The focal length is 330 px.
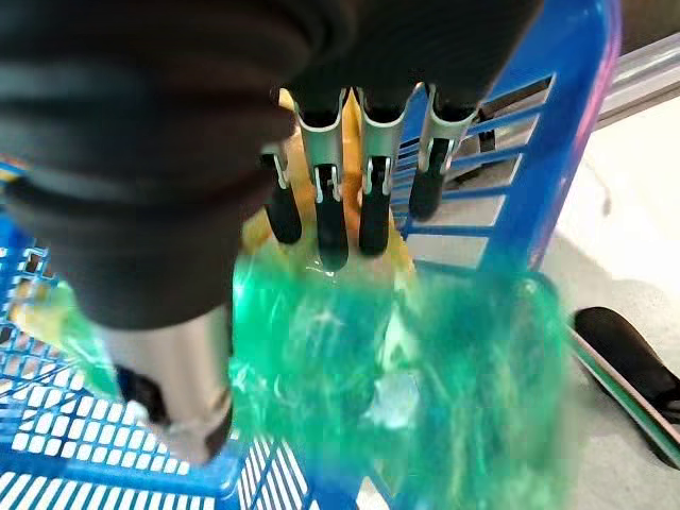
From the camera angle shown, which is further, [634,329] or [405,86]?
[634,329]

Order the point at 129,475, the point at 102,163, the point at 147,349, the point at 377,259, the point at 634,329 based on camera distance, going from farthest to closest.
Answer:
the point at 634,329
the point at 129,475
the point at 377,259
the point at 147,349
the point at 102,163

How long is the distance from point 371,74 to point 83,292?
0.238 feet

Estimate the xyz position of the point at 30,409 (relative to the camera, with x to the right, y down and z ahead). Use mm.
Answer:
(-273, 129, 311)

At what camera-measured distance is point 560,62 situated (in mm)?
190

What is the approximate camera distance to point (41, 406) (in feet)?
1.035

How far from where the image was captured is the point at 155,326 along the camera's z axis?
0.227 ft

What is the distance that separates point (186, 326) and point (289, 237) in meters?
0.094

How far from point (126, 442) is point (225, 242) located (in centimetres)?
38.2

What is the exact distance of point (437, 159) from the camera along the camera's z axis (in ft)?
0.423

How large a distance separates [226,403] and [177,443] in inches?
0.59

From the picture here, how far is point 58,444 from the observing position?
0.325m

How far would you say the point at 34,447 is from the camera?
12.42 inches

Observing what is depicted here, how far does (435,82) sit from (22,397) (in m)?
0.425

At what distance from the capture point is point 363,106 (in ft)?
0.352

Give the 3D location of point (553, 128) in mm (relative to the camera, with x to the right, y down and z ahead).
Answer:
(123, -77, 181)

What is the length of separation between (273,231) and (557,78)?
0.185 m

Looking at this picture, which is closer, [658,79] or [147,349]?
[147,349]

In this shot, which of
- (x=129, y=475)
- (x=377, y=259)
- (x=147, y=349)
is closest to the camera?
(x=147, y=349)

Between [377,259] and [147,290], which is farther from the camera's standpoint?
[377,259]

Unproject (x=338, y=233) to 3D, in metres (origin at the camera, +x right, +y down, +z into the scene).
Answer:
(0.007, -0.018, 0.155)

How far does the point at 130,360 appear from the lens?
2.85 inches

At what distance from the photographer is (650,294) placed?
1.485ft
